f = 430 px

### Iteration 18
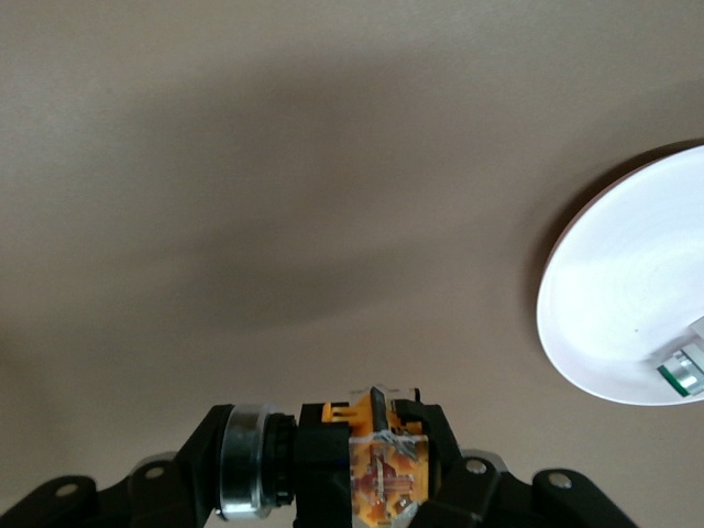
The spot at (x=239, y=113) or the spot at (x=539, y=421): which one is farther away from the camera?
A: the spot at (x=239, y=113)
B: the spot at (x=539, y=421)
B


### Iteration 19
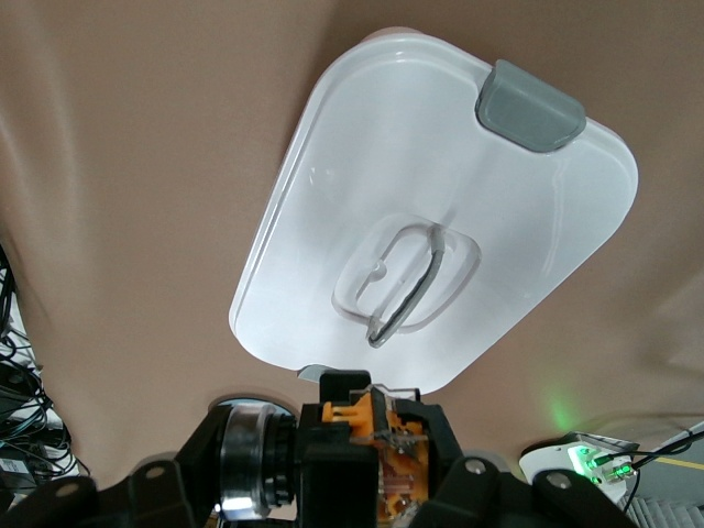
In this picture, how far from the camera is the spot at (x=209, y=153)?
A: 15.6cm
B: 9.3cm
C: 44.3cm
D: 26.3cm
C

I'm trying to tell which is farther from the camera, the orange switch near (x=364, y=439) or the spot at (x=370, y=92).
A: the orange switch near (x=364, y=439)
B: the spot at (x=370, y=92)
B

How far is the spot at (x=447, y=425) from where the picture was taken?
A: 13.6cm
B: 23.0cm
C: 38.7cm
A


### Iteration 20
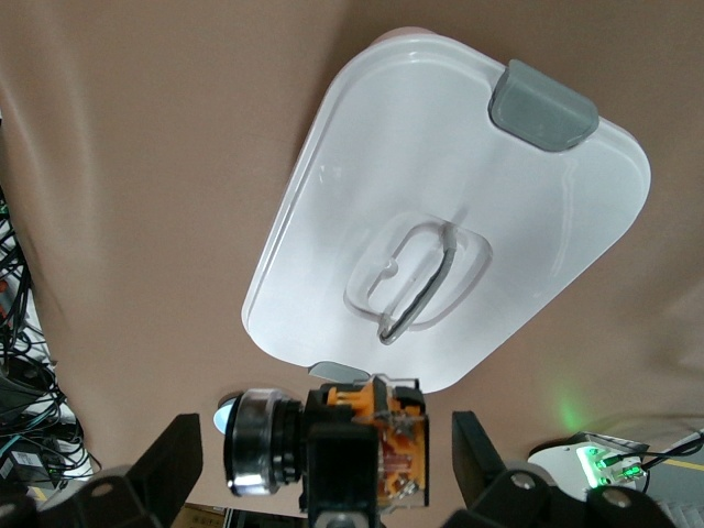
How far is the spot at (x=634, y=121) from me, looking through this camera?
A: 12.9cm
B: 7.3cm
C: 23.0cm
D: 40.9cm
D

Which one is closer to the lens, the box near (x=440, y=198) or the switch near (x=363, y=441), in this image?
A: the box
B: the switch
B

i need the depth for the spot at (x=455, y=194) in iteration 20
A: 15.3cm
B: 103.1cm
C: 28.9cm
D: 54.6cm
C

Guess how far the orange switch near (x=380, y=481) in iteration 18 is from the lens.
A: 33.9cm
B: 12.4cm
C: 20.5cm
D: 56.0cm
B


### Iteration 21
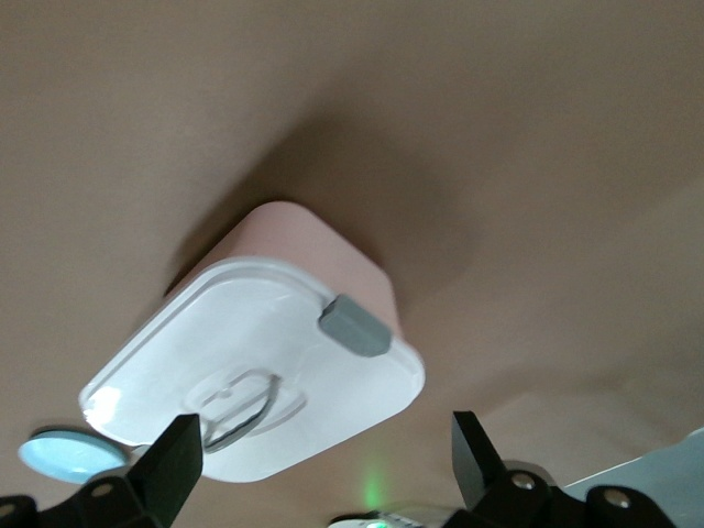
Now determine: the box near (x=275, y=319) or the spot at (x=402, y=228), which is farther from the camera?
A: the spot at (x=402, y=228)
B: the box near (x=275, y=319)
A

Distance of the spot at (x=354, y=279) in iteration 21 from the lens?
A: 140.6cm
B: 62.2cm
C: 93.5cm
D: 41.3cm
D


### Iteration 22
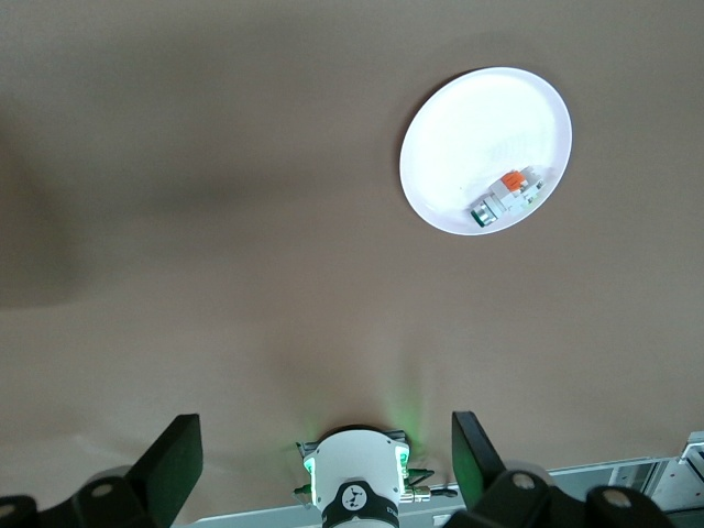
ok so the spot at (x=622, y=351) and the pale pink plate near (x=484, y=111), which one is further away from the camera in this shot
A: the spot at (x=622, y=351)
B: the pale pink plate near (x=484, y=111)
A

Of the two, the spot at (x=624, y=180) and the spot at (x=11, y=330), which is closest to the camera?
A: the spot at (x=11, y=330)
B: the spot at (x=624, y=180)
B

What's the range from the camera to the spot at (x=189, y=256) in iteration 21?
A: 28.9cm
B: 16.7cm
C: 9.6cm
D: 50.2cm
D

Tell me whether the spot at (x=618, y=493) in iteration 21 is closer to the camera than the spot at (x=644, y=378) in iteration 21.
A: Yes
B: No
A

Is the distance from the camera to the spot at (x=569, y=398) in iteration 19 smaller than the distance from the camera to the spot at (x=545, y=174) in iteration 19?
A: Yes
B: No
B

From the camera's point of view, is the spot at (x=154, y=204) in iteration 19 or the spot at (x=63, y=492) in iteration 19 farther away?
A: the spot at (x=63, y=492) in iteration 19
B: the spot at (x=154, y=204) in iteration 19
B

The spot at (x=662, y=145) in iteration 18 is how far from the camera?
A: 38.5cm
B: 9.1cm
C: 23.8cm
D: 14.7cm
C

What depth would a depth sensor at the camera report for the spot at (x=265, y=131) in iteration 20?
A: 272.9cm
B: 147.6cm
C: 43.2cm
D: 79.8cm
C

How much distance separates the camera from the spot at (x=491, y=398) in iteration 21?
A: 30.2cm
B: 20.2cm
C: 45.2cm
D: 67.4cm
D

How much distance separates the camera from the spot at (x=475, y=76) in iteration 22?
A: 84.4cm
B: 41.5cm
B

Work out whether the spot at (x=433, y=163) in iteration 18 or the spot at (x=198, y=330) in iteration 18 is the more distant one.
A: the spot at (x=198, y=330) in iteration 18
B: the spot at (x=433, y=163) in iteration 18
A

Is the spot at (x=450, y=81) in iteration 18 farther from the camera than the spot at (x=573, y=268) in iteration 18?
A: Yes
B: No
B

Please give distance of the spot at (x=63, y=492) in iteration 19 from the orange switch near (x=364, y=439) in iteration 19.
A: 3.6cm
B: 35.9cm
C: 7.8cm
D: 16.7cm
C

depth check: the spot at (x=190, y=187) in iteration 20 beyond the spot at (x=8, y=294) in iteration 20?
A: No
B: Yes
A

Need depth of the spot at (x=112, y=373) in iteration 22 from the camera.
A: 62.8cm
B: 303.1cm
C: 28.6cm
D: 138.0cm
A

